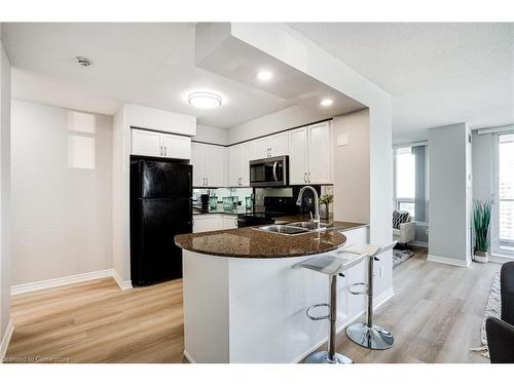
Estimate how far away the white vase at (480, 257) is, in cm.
440.2
